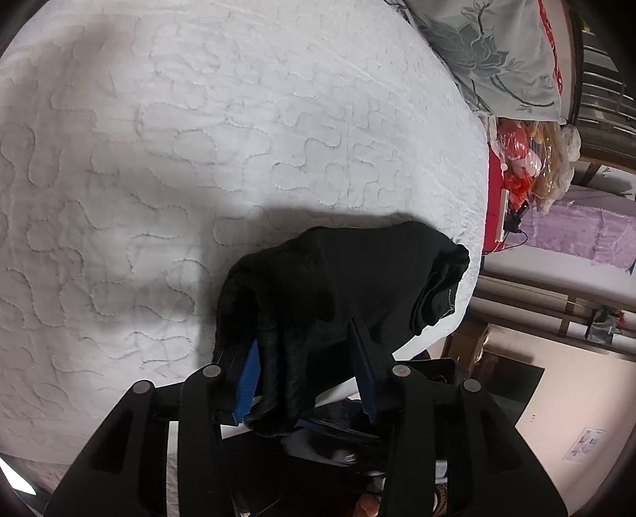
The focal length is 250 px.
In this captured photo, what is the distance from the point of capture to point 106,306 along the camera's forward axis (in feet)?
0.266

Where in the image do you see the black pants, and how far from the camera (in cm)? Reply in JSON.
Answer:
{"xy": [349, 286], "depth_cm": 15.6}

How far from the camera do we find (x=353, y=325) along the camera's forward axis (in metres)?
0.109

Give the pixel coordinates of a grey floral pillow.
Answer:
(497, 52)

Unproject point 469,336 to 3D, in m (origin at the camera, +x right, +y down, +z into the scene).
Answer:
(1.420, 0.655, 1.734)

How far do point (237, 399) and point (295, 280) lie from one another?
0.063 m

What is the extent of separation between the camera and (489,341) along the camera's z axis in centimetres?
185.1

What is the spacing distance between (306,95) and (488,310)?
100.94 inches

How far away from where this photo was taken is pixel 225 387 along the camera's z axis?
7.1 cm

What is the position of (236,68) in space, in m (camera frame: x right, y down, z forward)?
(-0.038, -0.104, 0.098)

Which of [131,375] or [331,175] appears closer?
[131,375]

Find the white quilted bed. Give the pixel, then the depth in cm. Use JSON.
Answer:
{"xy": [198, 159], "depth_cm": 10.0}

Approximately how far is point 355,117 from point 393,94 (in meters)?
0.076

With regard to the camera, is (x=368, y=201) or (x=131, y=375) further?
(x=368, y=201)

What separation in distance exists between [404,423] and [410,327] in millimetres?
251

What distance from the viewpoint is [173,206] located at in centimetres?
9.6

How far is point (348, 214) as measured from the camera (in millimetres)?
168

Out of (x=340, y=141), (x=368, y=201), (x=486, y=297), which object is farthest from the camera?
(x=486, y=297)

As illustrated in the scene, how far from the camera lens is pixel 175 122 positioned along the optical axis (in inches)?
3.45

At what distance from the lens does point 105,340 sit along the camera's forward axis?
8.1cm
